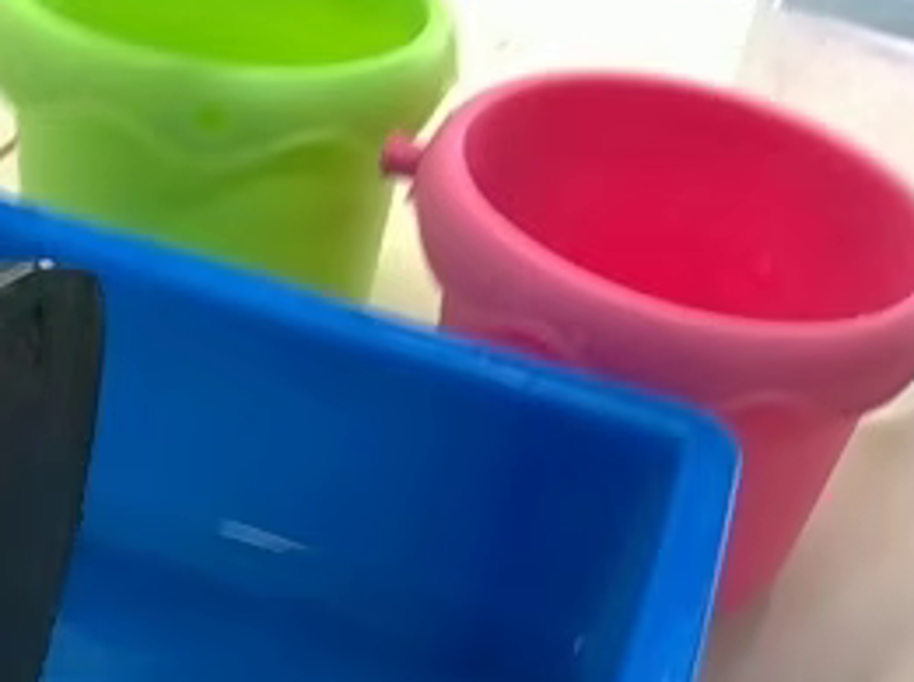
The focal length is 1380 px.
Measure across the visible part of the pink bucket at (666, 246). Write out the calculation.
Real span ≈ 10.7 cm
Edge pixels: (506, 84), (851, 432)
Span in pixels = sqrt((851 - 506)^2 + (432 - 84)^2) = 490 px
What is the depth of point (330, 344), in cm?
25.1
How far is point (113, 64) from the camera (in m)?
0.276
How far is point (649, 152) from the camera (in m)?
0.330
